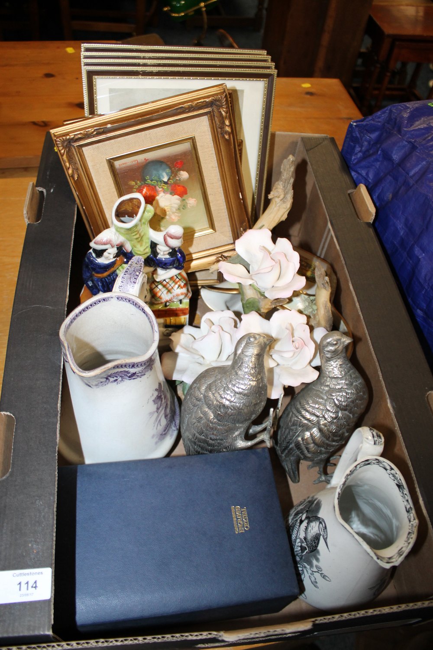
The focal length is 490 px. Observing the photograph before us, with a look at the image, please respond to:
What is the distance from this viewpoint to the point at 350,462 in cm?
62

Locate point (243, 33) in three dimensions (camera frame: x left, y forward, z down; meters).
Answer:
(-0.15, 2.81, -1.66)

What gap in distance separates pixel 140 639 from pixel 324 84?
139 cm

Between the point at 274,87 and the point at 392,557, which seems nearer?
the point at 392,557

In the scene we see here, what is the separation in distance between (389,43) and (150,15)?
47.1 inches

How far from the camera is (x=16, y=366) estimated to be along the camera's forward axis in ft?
2.15

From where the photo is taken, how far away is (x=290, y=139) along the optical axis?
3.37ft

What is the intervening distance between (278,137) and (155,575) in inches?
33.2

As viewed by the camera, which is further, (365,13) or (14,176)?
(365,13)

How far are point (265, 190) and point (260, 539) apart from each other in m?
0.71

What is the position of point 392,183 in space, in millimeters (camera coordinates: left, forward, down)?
(-328, 921, -263)

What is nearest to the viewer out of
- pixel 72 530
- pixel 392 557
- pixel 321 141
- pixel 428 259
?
pixel 392 557

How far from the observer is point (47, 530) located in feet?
1.77

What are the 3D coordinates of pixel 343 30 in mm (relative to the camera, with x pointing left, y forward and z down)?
(-450, 1753, -1046)

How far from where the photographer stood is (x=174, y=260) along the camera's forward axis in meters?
0.78

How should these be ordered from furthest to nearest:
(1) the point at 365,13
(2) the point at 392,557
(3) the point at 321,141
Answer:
(1) the point at 365,13 → (3) the point at 321,141 → (2) the point at 392,557

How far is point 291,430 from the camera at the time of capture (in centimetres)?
69

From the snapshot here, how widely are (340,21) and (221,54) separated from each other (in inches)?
44.4

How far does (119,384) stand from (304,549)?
317mm

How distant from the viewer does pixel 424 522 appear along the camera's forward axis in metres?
0.58

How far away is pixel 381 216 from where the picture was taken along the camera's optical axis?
93 cm

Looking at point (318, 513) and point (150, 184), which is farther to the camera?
point (150, 184)

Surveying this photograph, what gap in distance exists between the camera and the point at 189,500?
24.9 inches
